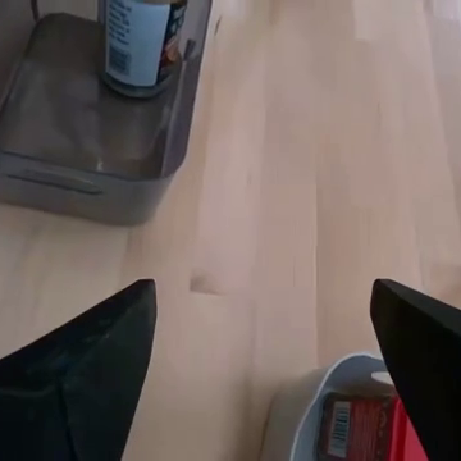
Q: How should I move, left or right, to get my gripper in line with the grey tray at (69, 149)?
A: left
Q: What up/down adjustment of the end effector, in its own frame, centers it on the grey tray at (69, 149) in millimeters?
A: 3 up
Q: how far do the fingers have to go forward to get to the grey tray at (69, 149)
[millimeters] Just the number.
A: 208
